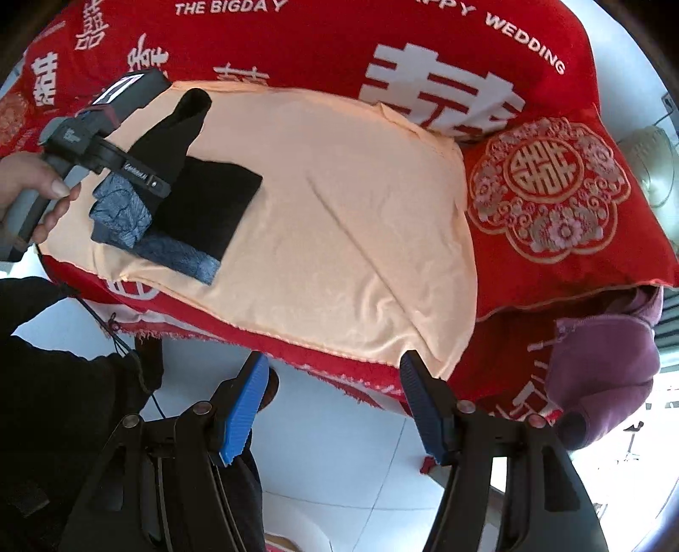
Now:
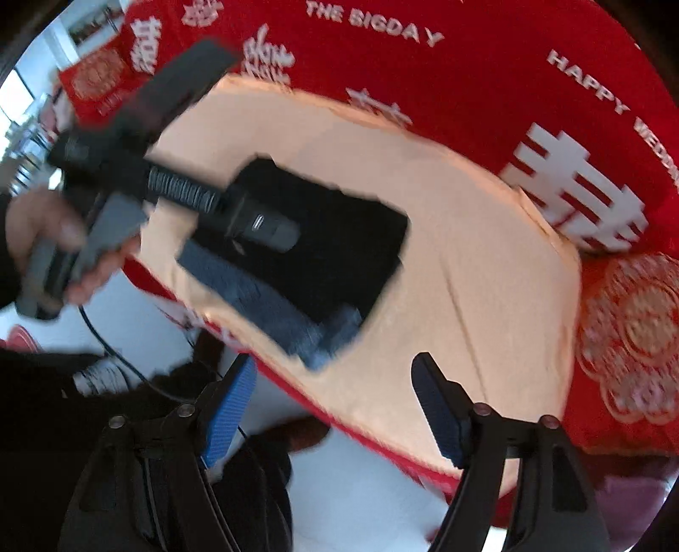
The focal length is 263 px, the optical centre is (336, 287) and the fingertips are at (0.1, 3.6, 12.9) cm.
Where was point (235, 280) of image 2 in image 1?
[137, 234]
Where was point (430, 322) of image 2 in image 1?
[305, 224]
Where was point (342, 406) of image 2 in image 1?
[242, 314]
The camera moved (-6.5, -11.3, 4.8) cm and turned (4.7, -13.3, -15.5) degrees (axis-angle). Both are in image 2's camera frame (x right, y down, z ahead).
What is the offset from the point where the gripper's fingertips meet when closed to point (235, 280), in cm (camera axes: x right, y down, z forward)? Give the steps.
Same point in image 1: (137, 234)
Lens distortion: too large to triangulate
Estimated depth ≈ 33.3 cm
Right of the camera ≈ -13.5 cm
Down from the camera ≈ -1.0 cm
From the fingertips = (right, down, depth) − fingertips = (-13.5, -1.0, 33.3) − (0.1, 3.6, 12.9) = (-13.6, -4.6, 20.4) cm
Would closing now pinch that exact spot? no
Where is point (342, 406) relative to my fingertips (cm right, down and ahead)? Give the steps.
Same point in image 1: (242, 314)
Lens distortion: too large to triangulate
Estimated depth ≈ 31.8 cm
Right of the camera ≈ 0.8 cm
Down from the camera ≈ 15.5 cm
From the fingertips = (right, down, depth) − fingertips = (0.8, 15.5, 31.8) − (0.1, 3.6, 12.9) = (0.7, 11.9, 18.9) cm
Would closing now pinch that exact spot? no
